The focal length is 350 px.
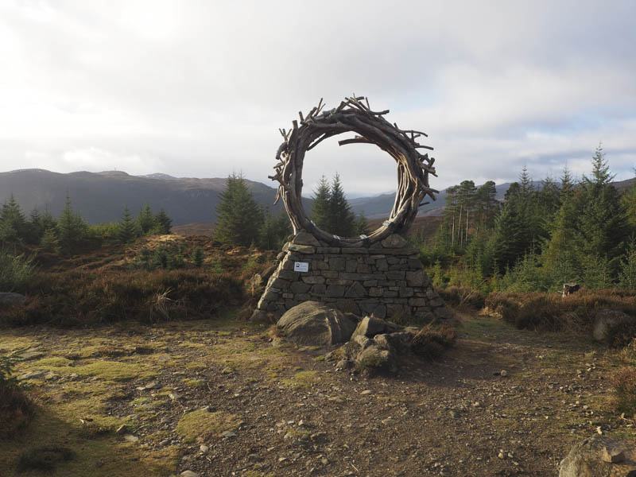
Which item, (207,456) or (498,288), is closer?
(207,456)

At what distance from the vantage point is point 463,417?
13.8ft

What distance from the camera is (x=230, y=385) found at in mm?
4969

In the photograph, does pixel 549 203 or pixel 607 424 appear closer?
pixel 607 424

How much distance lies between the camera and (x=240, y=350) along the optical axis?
257 inches

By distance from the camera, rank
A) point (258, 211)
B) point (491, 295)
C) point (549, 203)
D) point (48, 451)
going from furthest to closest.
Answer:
point (549, 203) → point (258, 211) → point (491, 295) → point (48, 451)

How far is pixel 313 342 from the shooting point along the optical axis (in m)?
6.75

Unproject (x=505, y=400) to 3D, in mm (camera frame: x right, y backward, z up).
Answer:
(2475, -4672, -2139)

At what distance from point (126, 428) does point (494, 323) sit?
851cm

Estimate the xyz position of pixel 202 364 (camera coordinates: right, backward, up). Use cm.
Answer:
(-188, -574, -205)

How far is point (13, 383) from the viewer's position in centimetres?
391

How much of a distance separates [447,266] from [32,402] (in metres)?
24.9

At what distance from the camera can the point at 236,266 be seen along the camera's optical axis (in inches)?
706

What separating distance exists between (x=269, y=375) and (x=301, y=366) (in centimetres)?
60

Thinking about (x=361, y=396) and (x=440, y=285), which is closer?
(x=361, y=396)

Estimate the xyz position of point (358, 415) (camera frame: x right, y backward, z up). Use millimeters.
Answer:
(477, -4195, -2100)

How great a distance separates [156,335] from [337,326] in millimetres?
3809

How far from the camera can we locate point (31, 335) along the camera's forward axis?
702cm

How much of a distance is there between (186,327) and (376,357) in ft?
15.2

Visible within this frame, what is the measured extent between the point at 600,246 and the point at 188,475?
2152 centimetres

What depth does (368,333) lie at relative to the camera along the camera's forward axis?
629 centimetres

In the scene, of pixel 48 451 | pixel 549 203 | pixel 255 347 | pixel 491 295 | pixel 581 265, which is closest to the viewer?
pixel 48 451

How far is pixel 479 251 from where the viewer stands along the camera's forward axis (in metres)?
24.0
